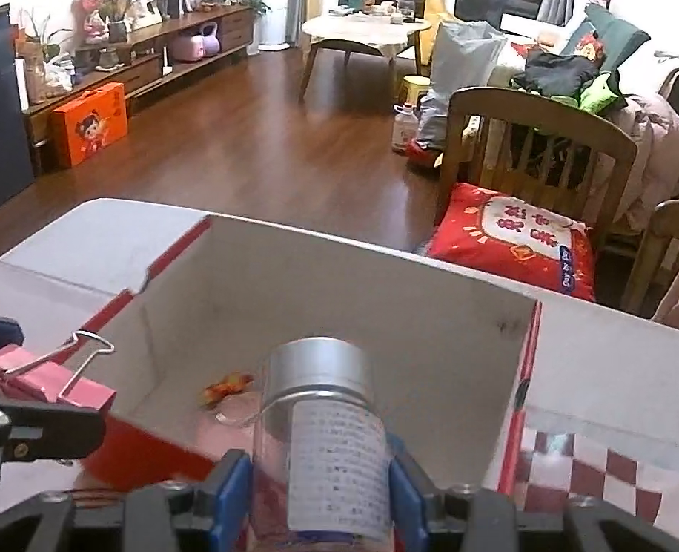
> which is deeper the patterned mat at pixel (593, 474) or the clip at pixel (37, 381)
The patterned mat
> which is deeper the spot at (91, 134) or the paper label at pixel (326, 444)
The spot at (91, 134)
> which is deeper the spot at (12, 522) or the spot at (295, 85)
The spot at (295, 85)
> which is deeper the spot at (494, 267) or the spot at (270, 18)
The spot at (270, 18)
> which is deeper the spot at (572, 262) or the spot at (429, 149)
The spot at (429, 149)
